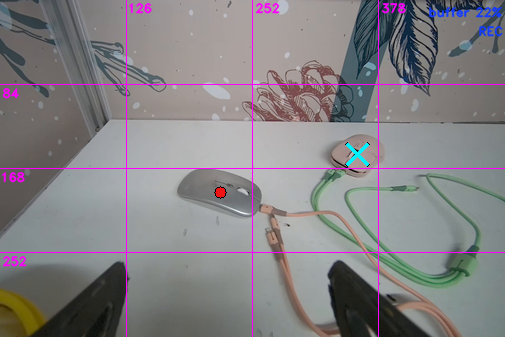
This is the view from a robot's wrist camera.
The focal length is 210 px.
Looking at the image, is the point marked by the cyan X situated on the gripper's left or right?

right

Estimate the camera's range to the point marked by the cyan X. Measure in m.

0.313

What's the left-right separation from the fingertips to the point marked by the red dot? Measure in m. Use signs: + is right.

-0.009

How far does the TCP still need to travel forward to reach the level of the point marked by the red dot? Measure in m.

0.148

